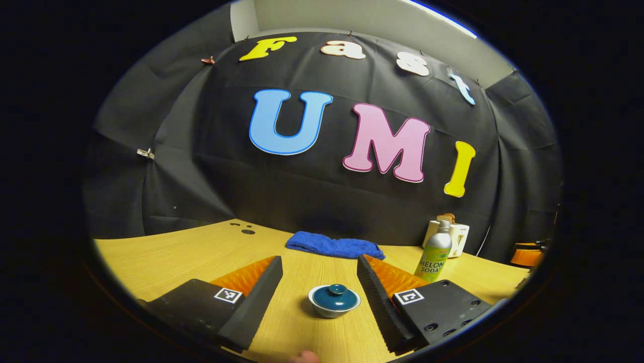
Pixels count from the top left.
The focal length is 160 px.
Seen from the camera, the teacup at (334, 301) lies at a depth of 170 mm.
Going straight from the surface at (230, 222) to the blue towel at (334, 247) covers 490 mm.
Taking depth into account, the surface at (390, 114) and the teacup at (334, 301) are 791 mm apart.
In camera coordinates, the blue towel at (334, 247) has a depth of 543 mm.
When the surface at (239, 198) and the surface at (255, 246) are compared by camera distance, the farther is the surface at (239, 198).
The surface at (341, 103) has a depth from the camera of 648 mm.
Of the surface at (230, 222) and the surface at (276, 298), the more remote from the camera is the surface at (230, 222).
The depth of the surface at (210, 123) is 613 mm.
